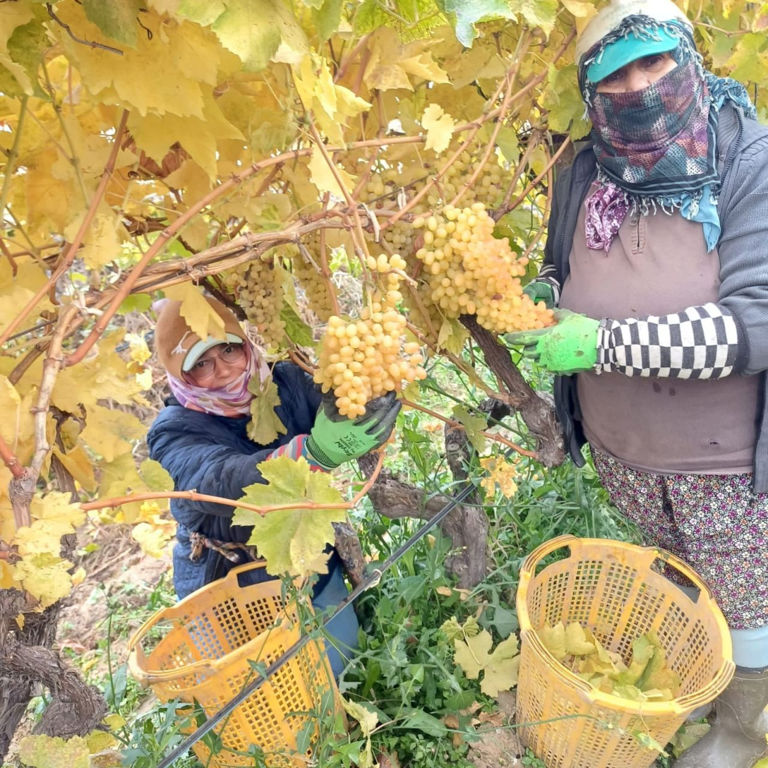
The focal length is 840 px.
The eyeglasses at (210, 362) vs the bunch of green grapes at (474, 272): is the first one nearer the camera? No
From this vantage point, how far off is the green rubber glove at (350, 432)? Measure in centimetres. 150.1
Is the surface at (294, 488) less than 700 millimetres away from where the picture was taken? No
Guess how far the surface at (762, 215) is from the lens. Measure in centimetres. 155.3
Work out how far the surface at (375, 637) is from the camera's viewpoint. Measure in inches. 90.4
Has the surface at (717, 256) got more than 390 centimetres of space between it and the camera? No
